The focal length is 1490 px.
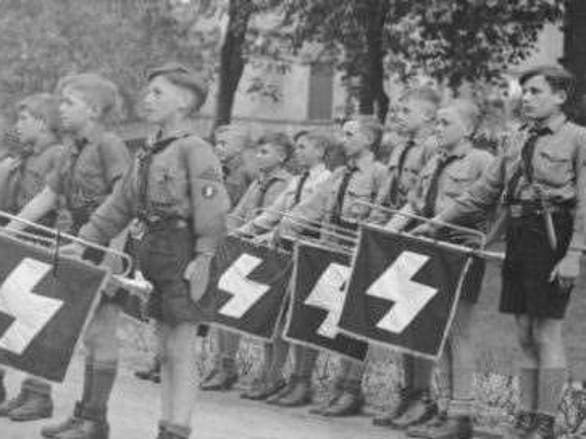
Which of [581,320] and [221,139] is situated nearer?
[221,139]

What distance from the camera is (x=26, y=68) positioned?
33.8 metres

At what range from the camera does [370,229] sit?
30.8ft

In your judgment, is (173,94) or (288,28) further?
(288,28)

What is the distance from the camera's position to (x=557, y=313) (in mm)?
8580

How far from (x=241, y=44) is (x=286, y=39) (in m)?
0.98

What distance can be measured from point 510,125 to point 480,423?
89.9 inches

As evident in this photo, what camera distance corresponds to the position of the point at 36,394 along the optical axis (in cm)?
928

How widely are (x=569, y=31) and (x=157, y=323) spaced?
55.5ft

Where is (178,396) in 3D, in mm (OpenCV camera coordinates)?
(-594, 917, 7707)

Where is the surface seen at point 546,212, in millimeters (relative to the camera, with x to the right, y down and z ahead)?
(1435, -40, 8587)

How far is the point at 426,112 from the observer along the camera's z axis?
32.8ft

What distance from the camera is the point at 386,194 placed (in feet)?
33.6

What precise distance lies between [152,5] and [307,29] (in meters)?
5.12

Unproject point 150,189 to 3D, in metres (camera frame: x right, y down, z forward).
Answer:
(-0.74, -0.16, 7.71)

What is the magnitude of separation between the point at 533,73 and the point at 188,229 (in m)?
2.39

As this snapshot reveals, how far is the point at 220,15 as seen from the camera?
88.5ft

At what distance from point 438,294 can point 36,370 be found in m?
2.60

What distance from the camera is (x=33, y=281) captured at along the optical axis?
795 centimetres

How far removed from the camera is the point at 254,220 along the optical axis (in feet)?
36.1

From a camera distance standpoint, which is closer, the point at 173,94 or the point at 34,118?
the point at 173,94

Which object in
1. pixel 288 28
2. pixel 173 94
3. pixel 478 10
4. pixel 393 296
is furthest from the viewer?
pixel 288 28

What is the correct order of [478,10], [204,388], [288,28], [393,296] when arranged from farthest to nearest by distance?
[288,28] → [478,10] → [204,388] → [393,296]
